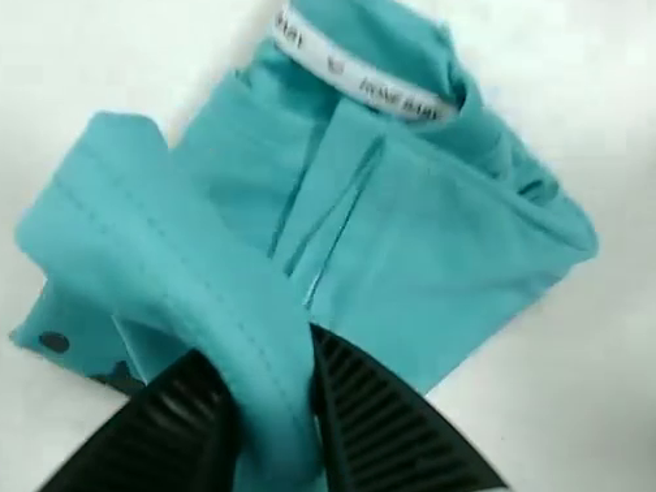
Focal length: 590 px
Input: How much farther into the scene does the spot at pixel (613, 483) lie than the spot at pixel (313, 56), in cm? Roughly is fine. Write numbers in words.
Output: Five centimetres.
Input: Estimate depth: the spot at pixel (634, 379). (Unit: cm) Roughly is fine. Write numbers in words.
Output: Twenty-three centimetres.
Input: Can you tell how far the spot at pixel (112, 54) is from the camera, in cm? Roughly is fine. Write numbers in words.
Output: Twenty centimetres.
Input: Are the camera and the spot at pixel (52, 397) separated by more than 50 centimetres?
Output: Nope.
